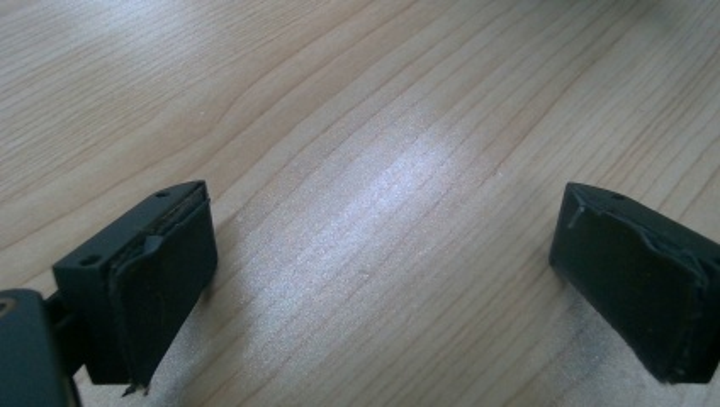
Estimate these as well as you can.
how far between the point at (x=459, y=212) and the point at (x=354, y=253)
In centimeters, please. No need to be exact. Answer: I'd say 3 centimeters.
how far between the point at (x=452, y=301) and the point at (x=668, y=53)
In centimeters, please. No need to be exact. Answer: I'd say 12 centimeters.
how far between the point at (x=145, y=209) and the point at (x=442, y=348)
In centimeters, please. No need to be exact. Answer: I'd say 7 centimeters.
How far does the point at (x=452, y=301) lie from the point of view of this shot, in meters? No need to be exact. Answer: That's 0.10 meters.
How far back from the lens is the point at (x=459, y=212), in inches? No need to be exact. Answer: About 4 inches from the camera.
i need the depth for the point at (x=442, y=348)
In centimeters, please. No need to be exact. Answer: Somewhere near 9 centimeters.
